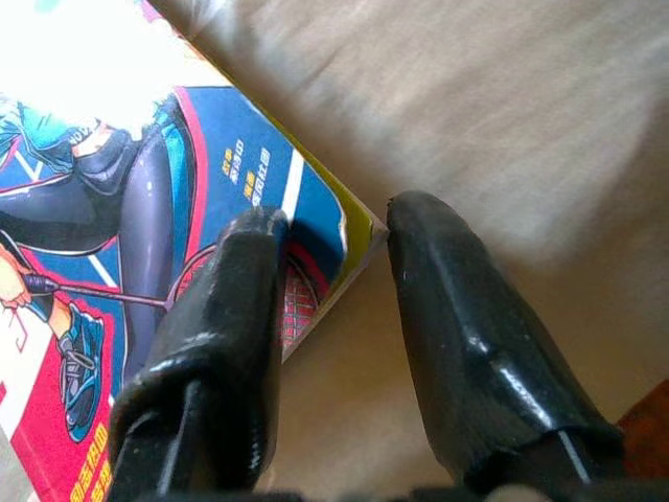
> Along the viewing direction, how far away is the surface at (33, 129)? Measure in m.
Approx. 0.142 m.
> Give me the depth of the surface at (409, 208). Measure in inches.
Approx. 3.7 in.
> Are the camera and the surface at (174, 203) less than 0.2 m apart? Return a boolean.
True
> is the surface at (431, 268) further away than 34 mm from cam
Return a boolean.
True
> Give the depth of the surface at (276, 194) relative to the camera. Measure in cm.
Approx. 10.8 cm.
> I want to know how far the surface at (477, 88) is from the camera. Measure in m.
Approx. 0.104 m.
